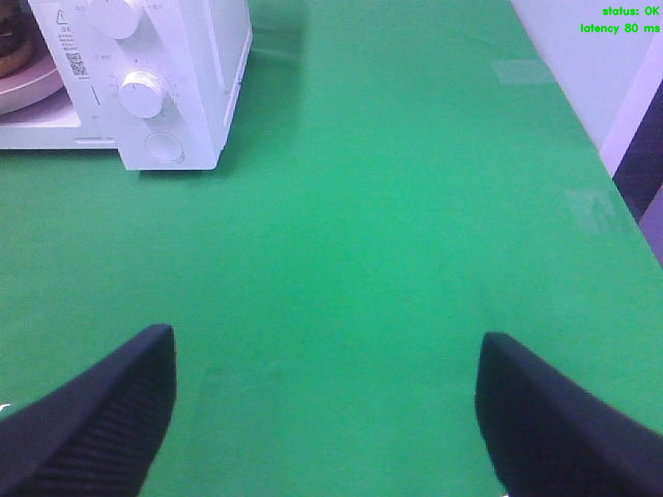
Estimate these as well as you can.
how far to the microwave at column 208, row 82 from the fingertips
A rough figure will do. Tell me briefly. 16 inches in a straight line.
